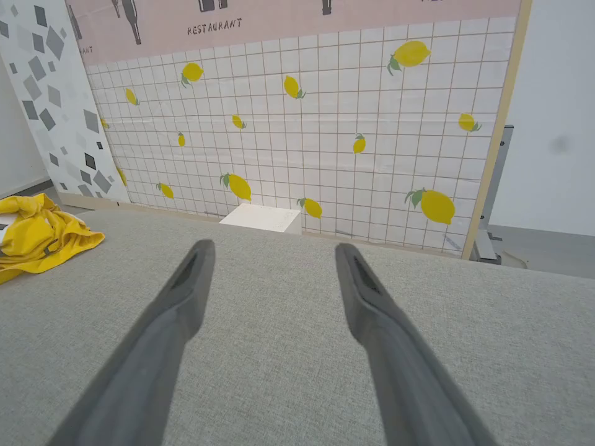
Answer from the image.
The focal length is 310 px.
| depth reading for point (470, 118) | 69cm |
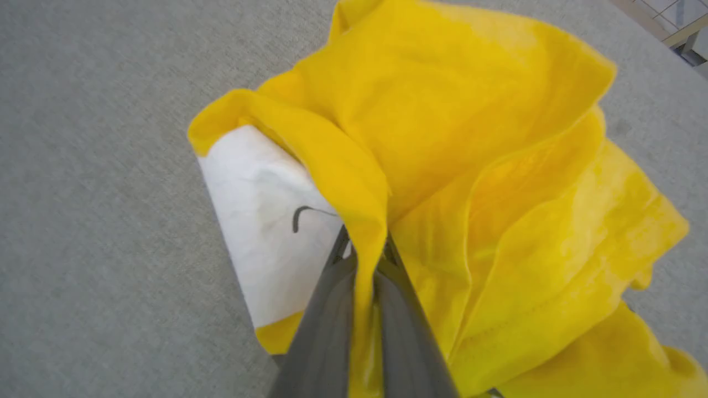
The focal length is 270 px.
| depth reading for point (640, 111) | 13cm |
